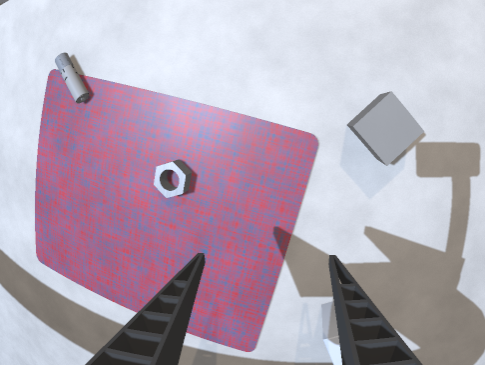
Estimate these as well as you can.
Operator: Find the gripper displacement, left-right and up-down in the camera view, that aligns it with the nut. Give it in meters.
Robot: 0.086m to the left and 0.006m up, then it's aligned.
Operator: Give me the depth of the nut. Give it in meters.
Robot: About 0.241m.
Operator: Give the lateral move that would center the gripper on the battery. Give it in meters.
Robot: Probably 0.176m to the left.
